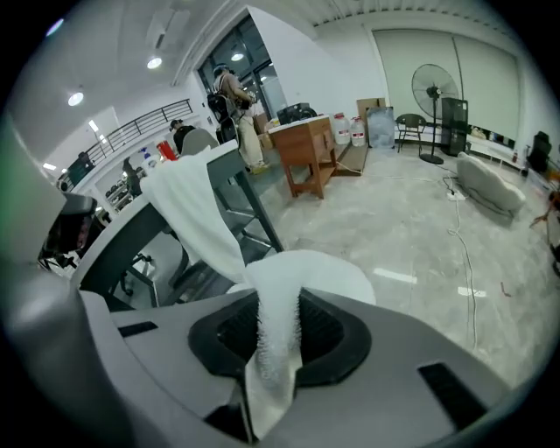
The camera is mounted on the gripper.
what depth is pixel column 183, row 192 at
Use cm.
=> approx. 29.2 cm
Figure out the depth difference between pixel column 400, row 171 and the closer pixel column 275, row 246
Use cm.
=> approx. 50.6 cm
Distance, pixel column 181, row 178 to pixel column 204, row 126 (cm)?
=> approx. 715.6 cm
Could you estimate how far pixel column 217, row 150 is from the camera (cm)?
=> approx. 38.2 cm
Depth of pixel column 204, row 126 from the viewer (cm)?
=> approx. 481.6 cm
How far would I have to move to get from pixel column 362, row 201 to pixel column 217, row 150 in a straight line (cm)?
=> approx. 123.8 cm
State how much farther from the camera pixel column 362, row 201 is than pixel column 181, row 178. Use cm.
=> approx. 84.6 cm
